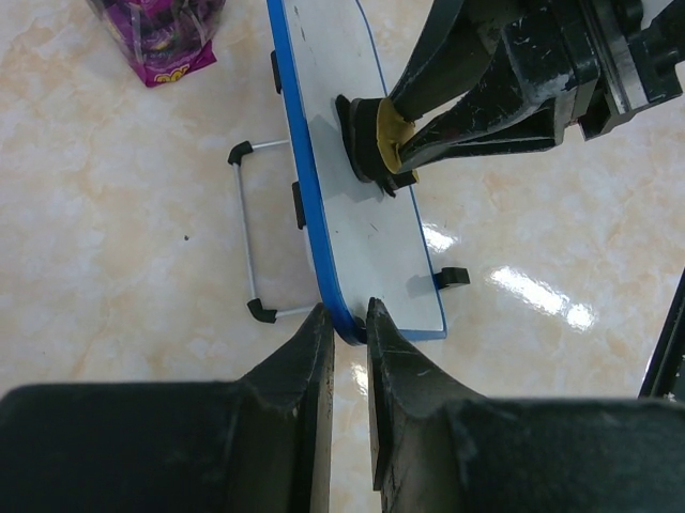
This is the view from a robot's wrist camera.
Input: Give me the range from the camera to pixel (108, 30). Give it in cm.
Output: About 34.7 cm
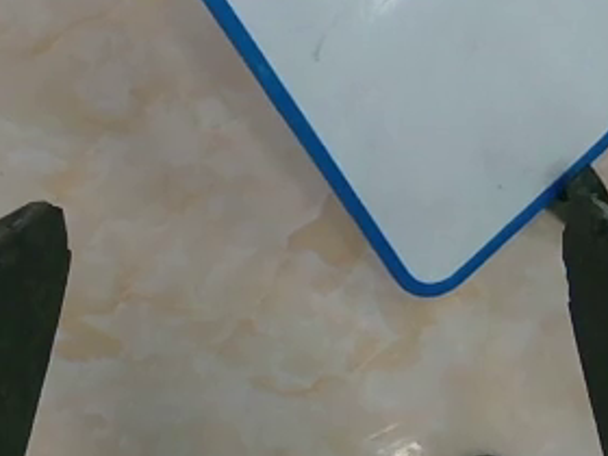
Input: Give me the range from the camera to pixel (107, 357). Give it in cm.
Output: About 35.4 cm
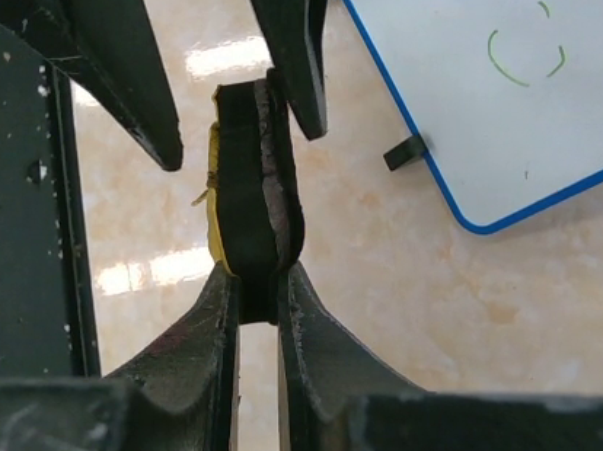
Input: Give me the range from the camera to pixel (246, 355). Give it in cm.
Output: About 39.4 cm
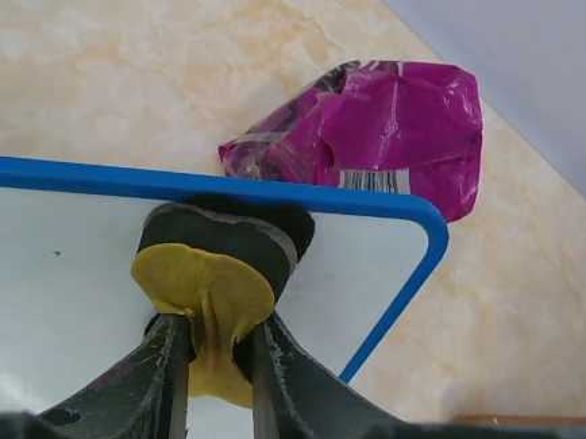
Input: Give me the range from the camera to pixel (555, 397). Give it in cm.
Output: About 39.9 cm
